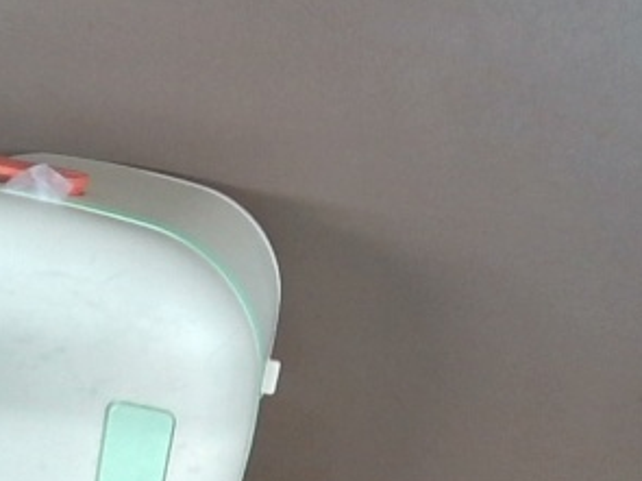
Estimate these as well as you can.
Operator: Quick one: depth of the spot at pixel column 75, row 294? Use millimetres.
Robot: about 300mm
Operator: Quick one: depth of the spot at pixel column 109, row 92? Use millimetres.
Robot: about 461mm
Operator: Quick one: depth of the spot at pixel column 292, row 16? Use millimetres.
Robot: about 449mm
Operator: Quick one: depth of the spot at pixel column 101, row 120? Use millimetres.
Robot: about 464mm
